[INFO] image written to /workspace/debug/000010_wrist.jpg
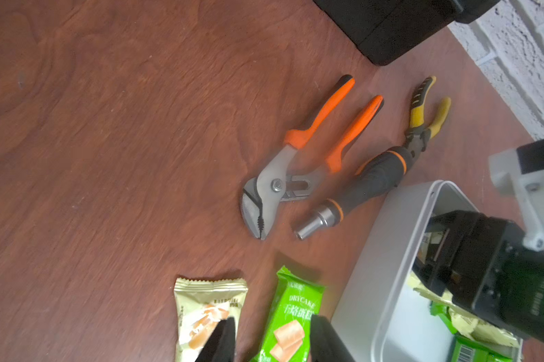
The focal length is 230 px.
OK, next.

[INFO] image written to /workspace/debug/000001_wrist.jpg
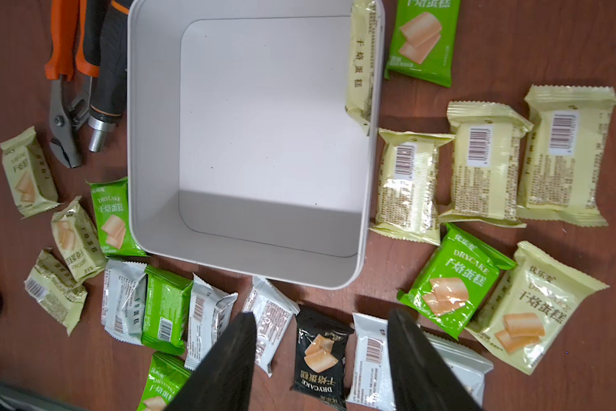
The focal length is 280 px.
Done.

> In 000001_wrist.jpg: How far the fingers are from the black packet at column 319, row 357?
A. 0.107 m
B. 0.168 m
B
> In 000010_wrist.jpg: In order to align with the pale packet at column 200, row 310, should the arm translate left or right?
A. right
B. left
B
